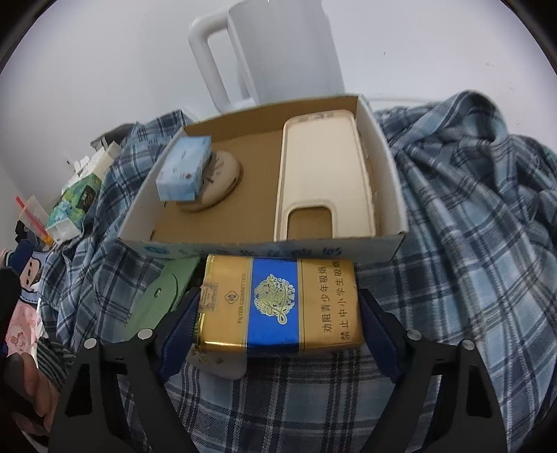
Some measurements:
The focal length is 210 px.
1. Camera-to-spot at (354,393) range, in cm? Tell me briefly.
Depth: 9.1 cm.
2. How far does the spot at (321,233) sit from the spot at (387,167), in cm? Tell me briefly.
Approximately 7.0 cm.
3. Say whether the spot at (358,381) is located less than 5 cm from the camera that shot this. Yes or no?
no
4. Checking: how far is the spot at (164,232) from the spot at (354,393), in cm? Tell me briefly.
Around 22.1 cm.
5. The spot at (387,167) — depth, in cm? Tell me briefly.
The depth is 13.2 cm.
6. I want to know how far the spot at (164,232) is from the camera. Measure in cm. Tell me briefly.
Approximately 20.7 cm.
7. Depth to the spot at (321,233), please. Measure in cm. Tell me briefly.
Around 15.6 cm.
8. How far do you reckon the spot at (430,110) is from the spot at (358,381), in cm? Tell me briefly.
~24.3 cm
